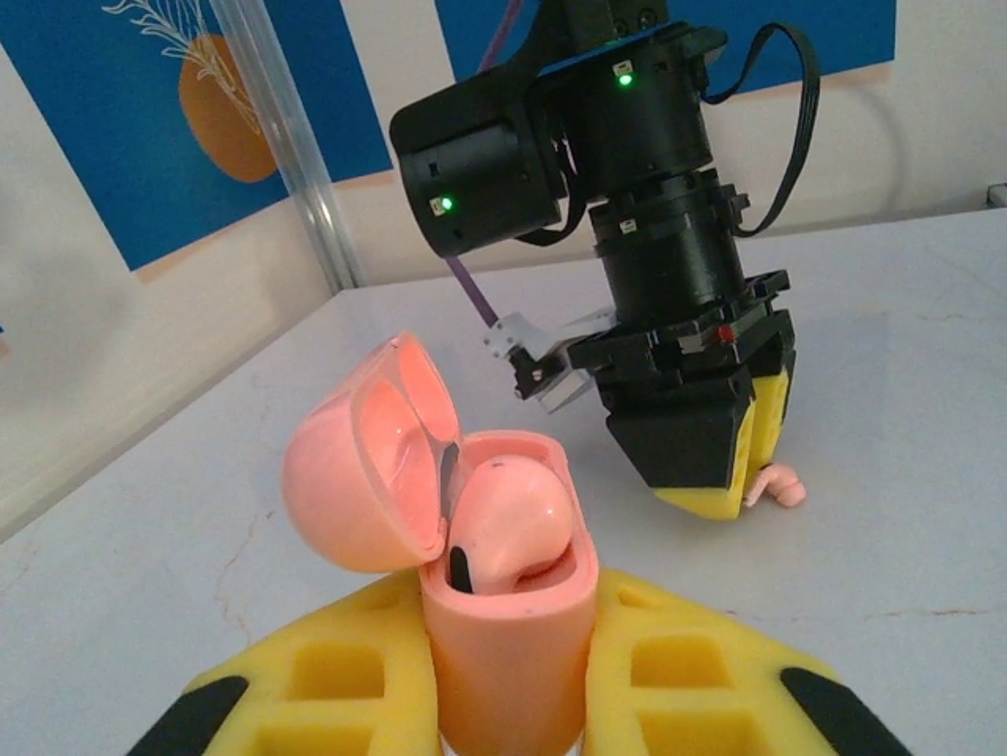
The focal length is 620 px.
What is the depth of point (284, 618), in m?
0.311
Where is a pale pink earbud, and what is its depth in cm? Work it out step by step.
Pixel: (512, 520)
Endpoints: (450, 525), (573, 525)
Size in the image = 573 - 450 = 123 px
Actual size ~ 1.5 cm
Depth = focal length * actual size / size in the image = 620 * 1.5 / 123 = 7.6 cm
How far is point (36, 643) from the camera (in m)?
0.344
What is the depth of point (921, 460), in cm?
29.3
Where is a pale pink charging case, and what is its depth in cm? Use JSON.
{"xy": [365, 457], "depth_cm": 6.4}
